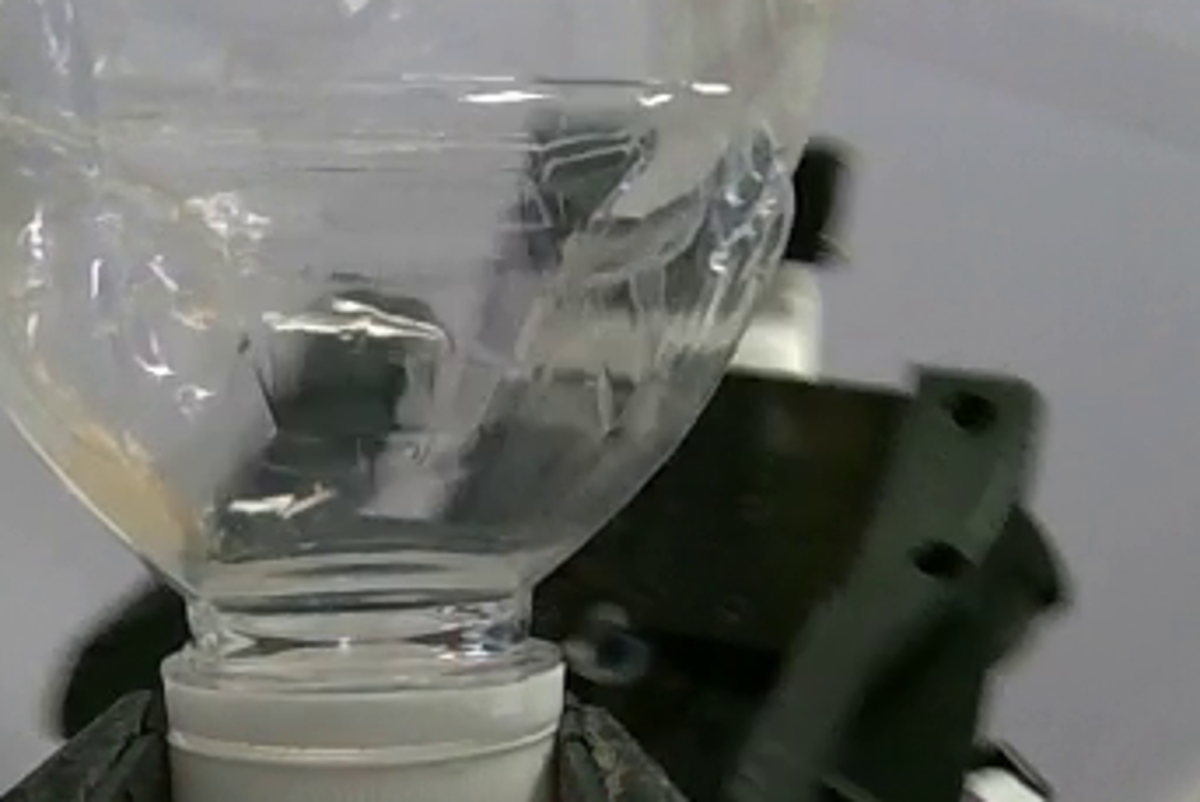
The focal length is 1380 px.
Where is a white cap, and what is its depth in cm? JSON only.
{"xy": [299, 782], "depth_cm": 12.3}
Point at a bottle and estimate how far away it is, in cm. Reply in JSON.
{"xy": [355, 75], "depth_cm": 10.1}
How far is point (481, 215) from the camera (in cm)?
10.7
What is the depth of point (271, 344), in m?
0.11
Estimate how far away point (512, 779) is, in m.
0.13
